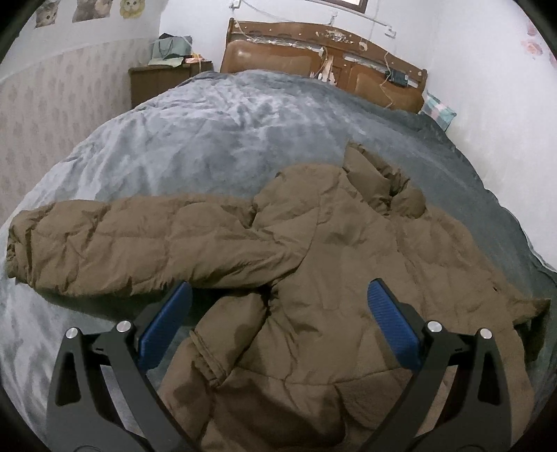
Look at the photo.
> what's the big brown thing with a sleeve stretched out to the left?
a jacket
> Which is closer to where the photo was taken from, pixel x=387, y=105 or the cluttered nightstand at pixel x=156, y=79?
The cluttered nightstand at pixel x=156, y=79.
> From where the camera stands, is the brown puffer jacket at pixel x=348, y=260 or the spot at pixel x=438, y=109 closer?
The brown puffer jacket.
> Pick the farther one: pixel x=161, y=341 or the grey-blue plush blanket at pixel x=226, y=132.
The grey-blue plush blanket at pixel x=226, y=132.
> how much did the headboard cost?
can't tell from the photo
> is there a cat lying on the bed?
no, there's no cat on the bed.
